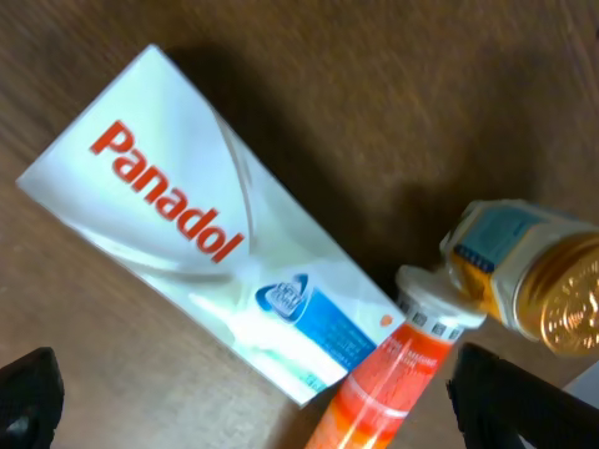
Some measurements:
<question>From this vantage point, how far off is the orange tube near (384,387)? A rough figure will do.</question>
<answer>6 inches</answer>
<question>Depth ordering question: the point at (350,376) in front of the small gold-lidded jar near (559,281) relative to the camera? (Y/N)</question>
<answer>N</answer>
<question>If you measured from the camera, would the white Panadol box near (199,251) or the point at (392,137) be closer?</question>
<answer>the white Panadol box near (199,251)</answer>
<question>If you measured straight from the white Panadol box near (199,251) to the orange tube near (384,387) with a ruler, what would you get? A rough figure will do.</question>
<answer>4 inches</answer>
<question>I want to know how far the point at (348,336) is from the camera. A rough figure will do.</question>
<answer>6 inches</answer>
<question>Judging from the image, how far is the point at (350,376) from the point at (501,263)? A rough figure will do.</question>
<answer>3 inches</answer>
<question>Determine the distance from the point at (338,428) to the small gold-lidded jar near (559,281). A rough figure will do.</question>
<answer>4 inches</answer>
